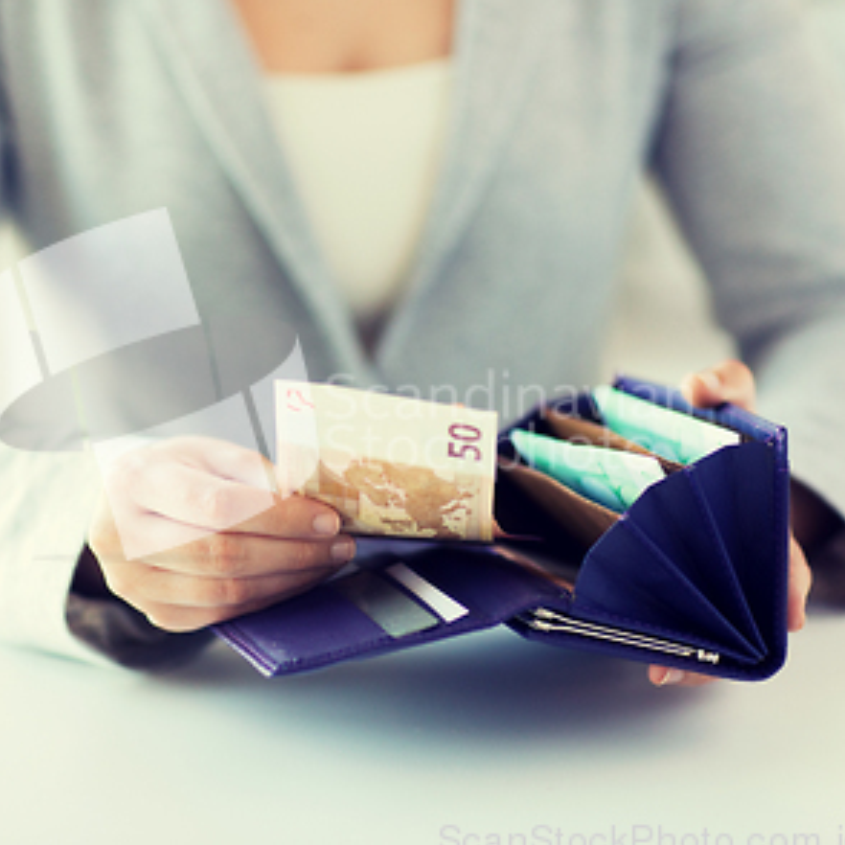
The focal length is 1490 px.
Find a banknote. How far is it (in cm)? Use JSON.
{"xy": [389, 461], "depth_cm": 56.1}
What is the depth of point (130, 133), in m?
0.867
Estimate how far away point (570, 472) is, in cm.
58.4
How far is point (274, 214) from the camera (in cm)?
83.7
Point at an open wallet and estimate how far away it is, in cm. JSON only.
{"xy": [576, 561], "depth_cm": 59.9}
